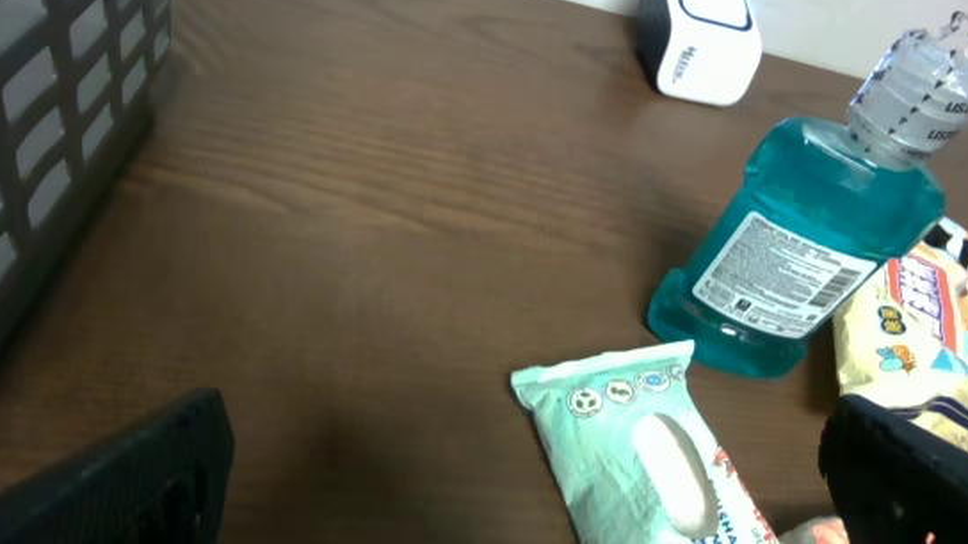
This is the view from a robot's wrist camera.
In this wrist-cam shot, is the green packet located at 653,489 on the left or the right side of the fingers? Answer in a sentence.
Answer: Relative to the gripper, the green packet located at 653,489 is on the right.
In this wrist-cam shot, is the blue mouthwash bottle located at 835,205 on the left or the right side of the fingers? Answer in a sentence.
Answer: Relative to the gripper, the blue mouthwash bottle located at 835,205 is on the right.
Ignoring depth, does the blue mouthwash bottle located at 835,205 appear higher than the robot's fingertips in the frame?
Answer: Yes.
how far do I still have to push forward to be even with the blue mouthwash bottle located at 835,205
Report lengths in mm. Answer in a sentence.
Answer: The approach depth from the fingertips to the blue mouthwash bottle located at 835,205 is about 132 mm.
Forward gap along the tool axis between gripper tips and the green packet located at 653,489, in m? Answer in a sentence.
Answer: Depth-wise, along the approach, the green packet located at 653,489 lies in front of the fingers by 0.070 m.
